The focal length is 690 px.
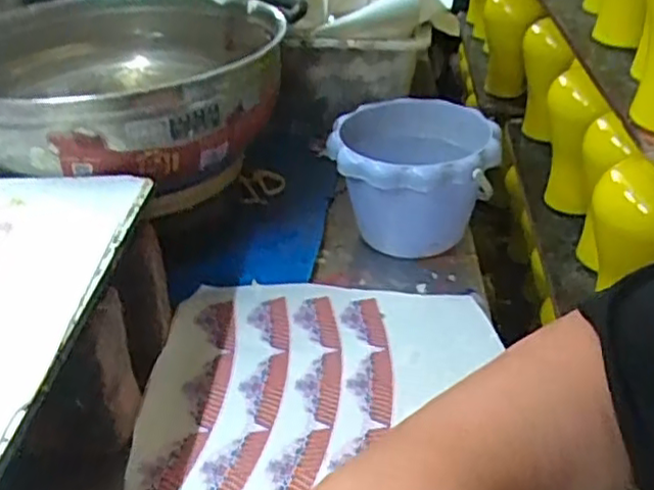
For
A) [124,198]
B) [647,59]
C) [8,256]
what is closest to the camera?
[8,256]

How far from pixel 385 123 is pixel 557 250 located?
284mm

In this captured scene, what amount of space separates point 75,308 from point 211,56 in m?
0.423

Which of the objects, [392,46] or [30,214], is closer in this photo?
[30,214]

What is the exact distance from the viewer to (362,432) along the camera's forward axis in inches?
19.41

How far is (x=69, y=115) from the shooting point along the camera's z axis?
1.674 feet

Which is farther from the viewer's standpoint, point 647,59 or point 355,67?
point 355,67

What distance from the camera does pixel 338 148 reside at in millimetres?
630

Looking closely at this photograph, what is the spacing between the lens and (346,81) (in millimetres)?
924

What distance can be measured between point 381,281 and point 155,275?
0.734 ft

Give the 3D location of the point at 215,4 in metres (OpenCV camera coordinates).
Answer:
(-0.113, -0.242, 0.696)

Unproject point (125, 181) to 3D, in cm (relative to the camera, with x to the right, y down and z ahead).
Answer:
(-15.5, -4.9, 53.0)

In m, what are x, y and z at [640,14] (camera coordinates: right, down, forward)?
(0.427, -0.314, 0.942)

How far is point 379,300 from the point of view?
2.047ft

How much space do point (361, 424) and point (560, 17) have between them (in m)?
0.807

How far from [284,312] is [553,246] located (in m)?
0.409

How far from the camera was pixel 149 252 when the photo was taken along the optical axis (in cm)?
52.6

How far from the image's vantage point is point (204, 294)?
632 mm

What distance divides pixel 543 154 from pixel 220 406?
2.920 ft

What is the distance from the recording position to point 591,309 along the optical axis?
35.5 cm

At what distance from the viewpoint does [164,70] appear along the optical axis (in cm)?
76.1

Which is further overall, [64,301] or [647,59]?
[647,59]

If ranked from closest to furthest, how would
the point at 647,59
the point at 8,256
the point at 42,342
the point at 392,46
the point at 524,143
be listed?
1. the point at 42,342
2. the point at 8,256
3. the point at 647,59
4. the point at 392,46
5. the point at 524,143
